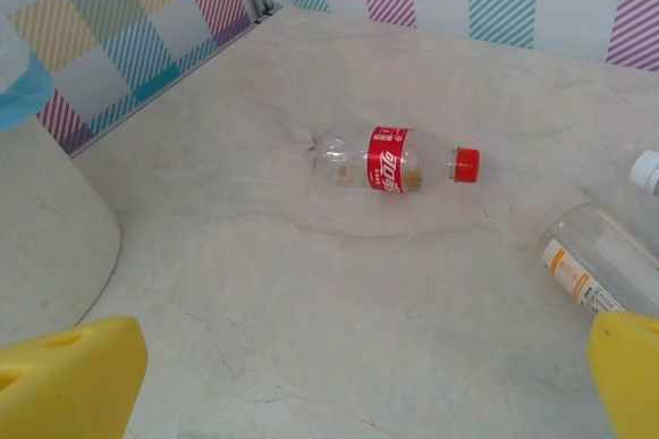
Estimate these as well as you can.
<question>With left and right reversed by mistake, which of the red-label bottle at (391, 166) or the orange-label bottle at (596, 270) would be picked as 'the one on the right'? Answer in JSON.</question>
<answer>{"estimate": "the red-label bottle"}</answer>
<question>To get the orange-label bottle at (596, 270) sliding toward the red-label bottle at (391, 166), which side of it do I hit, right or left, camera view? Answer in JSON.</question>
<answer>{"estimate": "right"}</answer>
